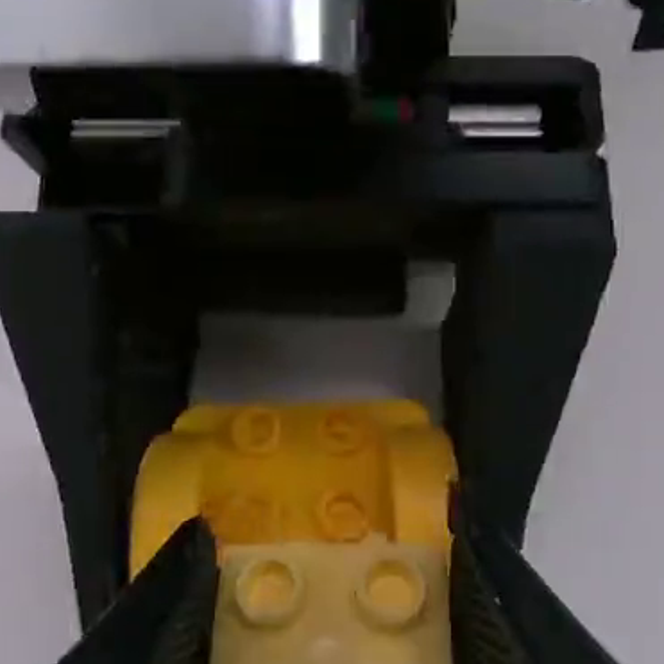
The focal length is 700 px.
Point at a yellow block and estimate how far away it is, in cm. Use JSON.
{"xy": [272, 471], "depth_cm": 11.9}
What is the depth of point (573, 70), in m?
0.117
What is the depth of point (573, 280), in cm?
10.8
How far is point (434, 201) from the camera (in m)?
0.110
